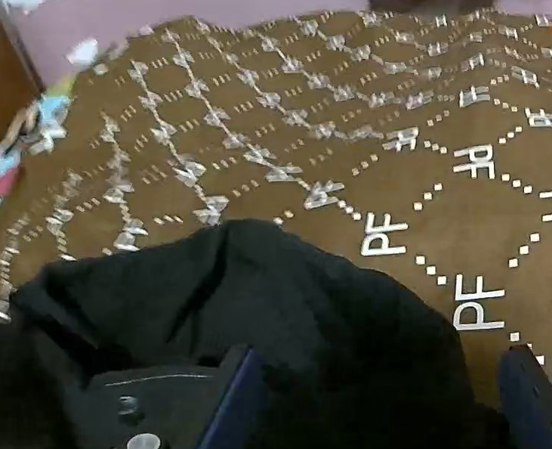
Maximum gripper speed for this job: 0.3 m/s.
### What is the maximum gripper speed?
The maximum gripper speed is 0.3 m/s.

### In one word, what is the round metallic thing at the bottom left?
Button

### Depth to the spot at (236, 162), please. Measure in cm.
44.8 centimeters

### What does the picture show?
A dark garment with a buttoned pocket lies on a brown cloth patterned with white letters and dotted lines, with two dark gripper fingers at the bottom edge.

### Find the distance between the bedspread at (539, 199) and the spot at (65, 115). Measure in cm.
68.9 centimeters

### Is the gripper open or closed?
The gripper is open.

